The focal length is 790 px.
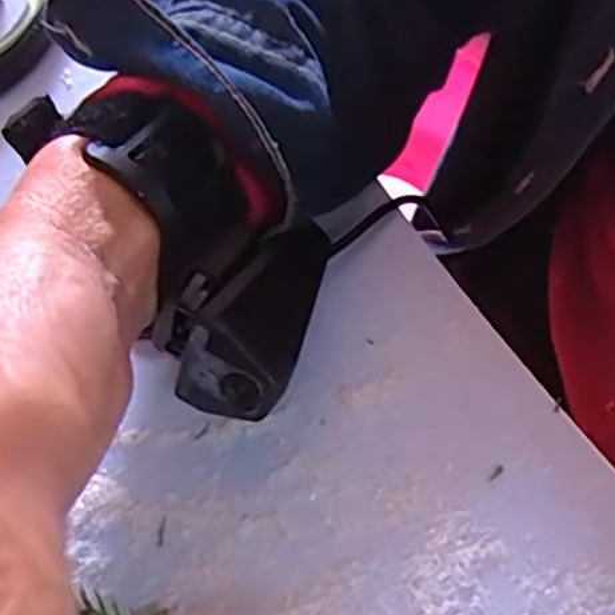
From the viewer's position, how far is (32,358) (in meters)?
0.142

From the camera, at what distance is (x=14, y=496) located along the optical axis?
0.418ft

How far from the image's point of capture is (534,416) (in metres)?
0.242

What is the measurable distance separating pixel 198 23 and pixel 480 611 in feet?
0.600

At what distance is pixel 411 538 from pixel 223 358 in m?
0.076

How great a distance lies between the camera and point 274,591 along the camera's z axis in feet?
0.707

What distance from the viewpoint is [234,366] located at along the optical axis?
7.98 inches

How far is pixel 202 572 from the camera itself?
0.220 meters

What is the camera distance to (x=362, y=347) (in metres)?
0.260

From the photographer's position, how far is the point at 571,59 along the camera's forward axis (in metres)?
0.271

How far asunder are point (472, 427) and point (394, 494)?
0.032m

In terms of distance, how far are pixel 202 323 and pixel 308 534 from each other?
0.234 ft

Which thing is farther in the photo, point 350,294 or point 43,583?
point 350,294

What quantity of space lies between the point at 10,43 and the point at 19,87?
1.8 centimetres

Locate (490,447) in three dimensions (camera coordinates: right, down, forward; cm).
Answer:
(5.4, 4.2, 23.7)

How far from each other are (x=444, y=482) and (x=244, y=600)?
6.7 cm

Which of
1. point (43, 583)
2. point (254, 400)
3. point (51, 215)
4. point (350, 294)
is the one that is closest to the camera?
point (43, 583)

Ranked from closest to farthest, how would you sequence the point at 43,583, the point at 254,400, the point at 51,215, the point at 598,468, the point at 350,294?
the point at 43,583, the point at 51,215, the point at 254,400, the point at 598,468, the point at 350,294

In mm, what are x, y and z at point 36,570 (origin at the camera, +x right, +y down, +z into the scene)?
(-44, 42, 124)

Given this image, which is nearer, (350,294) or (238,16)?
(238,16)

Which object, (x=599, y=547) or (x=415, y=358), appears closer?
(x=599, y=547)

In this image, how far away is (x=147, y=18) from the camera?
21.2 centimetres

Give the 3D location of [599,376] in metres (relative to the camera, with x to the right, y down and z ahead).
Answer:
(0.114, 0.027, 0.314)
